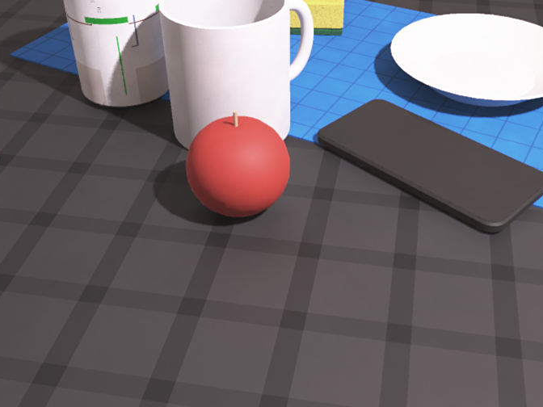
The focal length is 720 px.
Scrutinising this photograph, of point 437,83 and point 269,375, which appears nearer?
point 269,375

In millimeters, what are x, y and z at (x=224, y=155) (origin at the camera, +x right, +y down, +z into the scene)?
(-28, -29, 437)

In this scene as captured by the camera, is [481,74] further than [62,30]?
No

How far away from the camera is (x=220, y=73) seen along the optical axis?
48.4 cm

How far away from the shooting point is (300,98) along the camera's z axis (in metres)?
0.594

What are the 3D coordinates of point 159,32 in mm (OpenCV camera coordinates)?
(-87, -132, 563)

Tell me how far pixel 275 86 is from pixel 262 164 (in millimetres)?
90

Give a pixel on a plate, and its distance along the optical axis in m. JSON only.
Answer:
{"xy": [486, 58], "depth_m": 0.635}

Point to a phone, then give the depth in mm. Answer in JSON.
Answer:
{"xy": [436, 164], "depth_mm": 502}

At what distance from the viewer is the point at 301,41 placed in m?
0.567

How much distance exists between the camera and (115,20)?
0.534 meters

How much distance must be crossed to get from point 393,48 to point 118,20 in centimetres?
22.7

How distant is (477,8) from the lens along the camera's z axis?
2.407 feet

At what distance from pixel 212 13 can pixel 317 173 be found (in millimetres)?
148

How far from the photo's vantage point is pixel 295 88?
60.6 centimetres

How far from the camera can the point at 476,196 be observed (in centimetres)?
47.3

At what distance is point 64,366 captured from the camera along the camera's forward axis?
383 millimetres

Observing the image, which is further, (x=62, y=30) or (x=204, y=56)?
(x=62, y=30)

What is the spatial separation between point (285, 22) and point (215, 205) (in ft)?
0.454

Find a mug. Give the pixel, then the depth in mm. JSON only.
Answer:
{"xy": [231, 60], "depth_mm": 479}
